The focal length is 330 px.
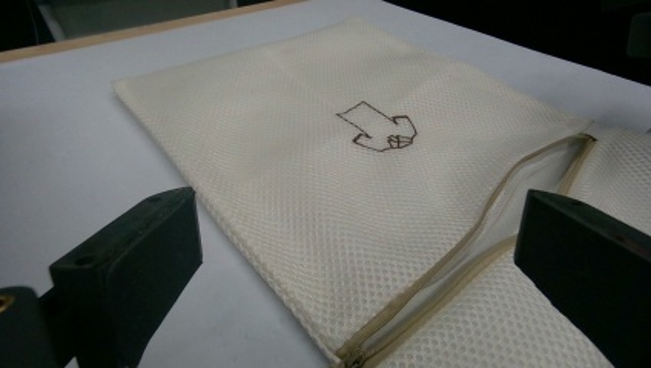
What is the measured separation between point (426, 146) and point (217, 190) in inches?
6.30

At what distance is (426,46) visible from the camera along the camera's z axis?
1.386ft

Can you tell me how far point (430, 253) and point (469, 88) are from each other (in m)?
0.22

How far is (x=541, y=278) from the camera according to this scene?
0.09 m

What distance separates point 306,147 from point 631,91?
379 mm

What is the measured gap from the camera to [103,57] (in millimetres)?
344

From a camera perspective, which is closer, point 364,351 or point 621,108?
point 364,351

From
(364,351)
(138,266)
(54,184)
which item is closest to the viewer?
(138,266)

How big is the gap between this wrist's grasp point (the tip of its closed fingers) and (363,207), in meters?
0.10

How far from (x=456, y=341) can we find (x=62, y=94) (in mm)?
356

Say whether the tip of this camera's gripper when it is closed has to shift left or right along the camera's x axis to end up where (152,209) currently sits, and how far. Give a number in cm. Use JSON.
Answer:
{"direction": "left", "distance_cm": 5.0}

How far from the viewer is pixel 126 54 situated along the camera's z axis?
13.87 inches

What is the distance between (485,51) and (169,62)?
37.8cm

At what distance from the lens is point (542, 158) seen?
259 mm

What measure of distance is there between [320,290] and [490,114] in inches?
9.32

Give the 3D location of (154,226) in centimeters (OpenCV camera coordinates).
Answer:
(-3.7, 0.9, 7.1)

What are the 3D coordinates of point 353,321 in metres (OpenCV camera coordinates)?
(0.013, 0.065, 0.158)

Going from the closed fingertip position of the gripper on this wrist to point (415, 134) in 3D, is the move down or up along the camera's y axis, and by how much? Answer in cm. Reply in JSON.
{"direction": "up", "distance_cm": 4.9}

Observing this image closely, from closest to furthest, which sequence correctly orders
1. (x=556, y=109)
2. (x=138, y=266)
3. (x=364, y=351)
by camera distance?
1. (x=138, y=266)
2. (x=364, y=351)
3. (x=556, y=109)

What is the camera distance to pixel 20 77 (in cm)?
30.5

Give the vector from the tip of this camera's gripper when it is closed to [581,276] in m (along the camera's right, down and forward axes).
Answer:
(0.048, 0.013, -0.039)

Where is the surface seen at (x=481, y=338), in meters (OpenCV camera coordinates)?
(0.075, 0.074, 0.159)

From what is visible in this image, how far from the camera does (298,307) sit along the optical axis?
6.28 inches

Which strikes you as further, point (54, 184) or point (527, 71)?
point (527, 71)

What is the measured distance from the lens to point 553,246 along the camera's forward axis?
8.1 cm

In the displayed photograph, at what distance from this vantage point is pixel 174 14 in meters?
1.51

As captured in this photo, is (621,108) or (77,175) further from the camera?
(621,108)
